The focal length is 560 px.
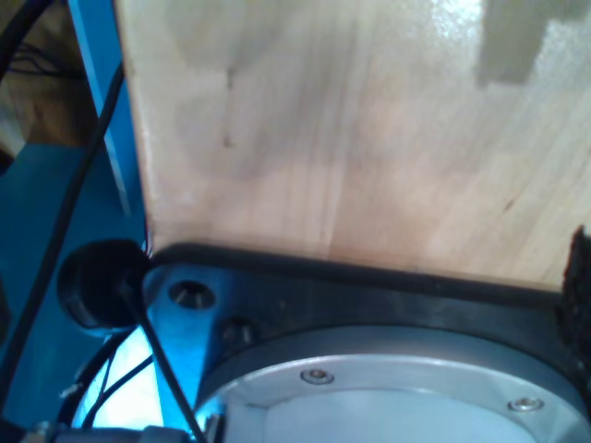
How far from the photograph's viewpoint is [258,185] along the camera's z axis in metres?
0.112

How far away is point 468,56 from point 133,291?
0.307ft

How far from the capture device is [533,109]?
9.4 cm

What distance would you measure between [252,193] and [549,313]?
0.070 m

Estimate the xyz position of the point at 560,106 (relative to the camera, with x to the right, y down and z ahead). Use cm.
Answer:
(4.4, -2.0, 9.4)

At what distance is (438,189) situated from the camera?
0.355ft

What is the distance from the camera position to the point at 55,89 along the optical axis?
1037 millimetres

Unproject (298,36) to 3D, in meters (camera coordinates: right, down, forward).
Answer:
(0.001, -0.030, 0.089)

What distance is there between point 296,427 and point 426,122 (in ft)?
0.286

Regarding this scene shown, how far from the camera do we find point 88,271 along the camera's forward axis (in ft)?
0.442

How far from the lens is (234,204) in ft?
0.383

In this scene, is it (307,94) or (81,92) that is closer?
(307,94)

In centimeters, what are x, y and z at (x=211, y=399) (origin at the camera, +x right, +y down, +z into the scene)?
(-2.2, 4.6, 15.0)

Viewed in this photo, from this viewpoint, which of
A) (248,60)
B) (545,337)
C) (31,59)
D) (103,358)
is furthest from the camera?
(31,59)

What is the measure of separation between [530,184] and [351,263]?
0.133ft

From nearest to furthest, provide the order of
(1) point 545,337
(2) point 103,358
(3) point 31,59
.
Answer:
(1) point 545,337 → (2) point 103,358 → (3) point 31,59

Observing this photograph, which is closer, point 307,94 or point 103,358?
point 307,94

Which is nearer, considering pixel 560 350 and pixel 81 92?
pixel 560 350

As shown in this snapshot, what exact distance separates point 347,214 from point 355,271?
1.6 centimetres

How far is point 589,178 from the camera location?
10.3 centimetres

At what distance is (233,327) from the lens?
14.0cm

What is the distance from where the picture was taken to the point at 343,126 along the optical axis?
100 millimetres

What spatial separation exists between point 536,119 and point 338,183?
0.036 m
